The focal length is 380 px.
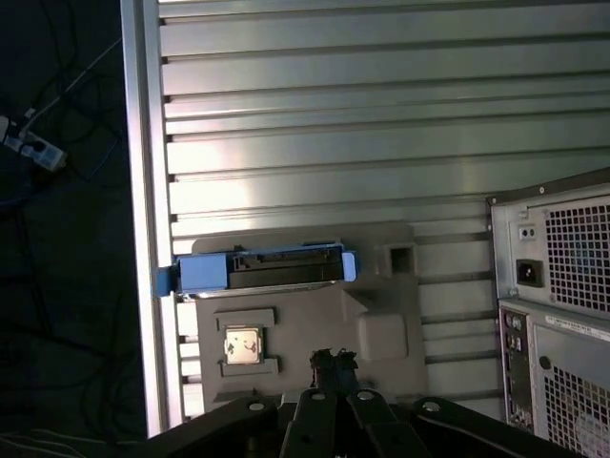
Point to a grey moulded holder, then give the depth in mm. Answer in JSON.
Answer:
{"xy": [381, 316], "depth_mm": 231}

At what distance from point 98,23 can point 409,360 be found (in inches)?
54.81

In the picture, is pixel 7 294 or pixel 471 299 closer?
pixel 471 299

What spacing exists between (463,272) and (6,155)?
1361 millimetres

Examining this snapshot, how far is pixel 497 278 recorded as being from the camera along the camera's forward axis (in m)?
0.368

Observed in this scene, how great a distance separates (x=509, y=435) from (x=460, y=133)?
1.133 feet

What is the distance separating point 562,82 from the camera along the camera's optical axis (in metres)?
0.387

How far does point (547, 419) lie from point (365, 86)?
0.339 m

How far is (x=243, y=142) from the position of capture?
375mm

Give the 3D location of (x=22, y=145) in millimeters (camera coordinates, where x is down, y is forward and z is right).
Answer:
(-268, 1135, -860)

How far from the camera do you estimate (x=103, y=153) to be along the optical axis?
46.95 inches

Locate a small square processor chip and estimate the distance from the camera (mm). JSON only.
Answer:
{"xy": [243, 346], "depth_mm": 350}

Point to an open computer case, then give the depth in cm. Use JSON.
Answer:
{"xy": [553, 287], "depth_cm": 31.1}

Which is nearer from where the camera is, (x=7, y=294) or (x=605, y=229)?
(x=605, y=229)

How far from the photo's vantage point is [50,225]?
3.855ft

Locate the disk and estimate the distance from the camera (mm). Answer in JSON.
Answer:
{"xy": [258, 270], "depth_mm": 218}

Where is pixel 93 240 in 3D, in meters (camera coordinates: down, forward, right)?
(0.023, 1.180, -0.665)

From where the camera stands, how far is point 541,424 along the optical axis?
0.311m

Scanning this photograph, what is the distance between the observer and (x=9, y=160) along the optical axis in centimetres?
115.0

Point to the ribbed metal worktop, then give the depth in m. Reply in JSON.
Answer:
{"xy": [334, 114], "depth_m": 0.379}

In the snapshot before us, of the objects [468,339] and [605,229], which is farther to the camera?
[468,339]

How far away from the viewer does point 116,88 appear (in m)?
1.201
